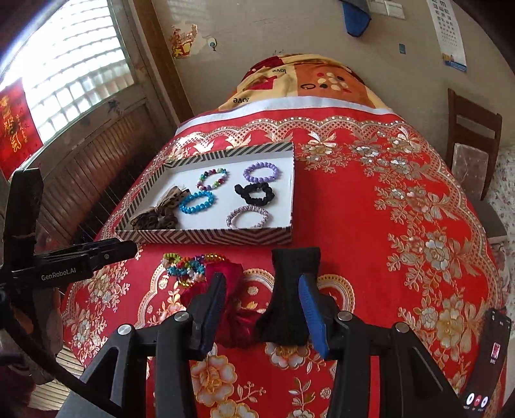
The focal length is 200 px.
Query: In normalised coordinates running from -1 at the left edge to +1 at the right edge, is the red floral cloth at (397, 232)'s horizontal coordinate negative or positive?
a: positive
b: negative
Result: a
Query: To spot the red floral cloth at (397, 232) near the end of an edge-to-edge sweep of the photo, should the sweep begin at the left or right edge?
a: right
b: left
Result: b
